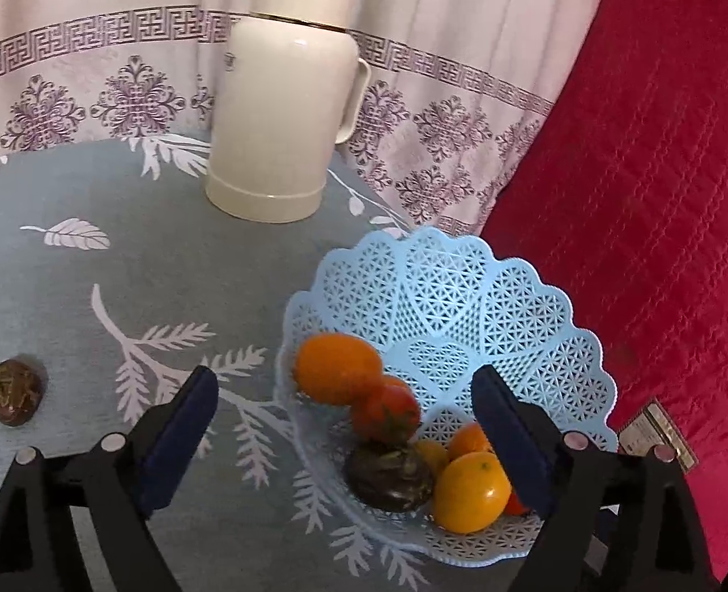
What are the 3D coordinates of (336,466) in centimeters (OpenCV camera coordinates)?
(-1.1, 7.4, 13.9)

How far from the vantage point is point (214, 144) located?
28.1 cm

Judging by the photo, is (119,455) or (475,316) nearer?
(119,455)

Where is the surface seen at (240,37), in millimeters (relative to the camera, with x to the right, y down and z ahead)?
(-95, -205, 208)

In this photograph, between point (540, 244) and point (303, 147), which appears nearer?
point (303, 147)

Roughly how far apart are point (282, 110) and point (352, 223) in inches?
5.15

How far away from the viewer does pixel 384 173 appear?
73.1cm

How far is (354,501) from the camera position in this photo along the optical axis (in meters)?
0.128

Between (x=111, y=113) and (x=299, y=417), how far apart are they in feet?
1.624

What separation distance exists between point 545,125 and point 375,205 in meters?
0.834

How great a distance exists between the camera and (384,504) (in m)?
0.133

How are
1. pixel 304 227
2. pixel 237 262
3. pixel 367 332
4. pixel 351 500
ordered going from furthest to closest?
1. pixel 304 227
2. pixel 237 262
3. pixel 367 332
4. pixel 351 500

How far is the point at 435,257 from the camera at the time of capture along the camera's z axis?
0.841ft

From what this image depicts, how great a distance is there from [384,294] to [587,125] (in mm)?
938

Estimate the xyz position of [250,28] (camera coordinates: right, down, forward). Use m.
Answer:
(-0.087, -0.210, 0.204)

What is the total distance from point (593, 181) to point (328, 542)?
3.277 feet

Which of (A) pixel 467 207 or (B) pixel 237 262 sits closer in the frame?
(B) pixel 237 262

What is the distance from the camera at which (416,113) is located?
2.103ft

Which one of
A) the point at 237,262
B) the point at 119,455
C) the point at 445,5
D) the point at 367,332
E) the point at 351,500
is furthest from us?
the point at 445,5

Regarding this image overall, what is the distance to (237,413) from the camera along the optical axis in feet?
0.580

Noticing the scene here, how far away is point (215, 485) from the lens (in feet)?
0.474

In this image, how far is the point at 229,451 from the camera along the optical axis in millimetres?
160

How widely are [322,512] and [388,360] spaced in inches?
4.40
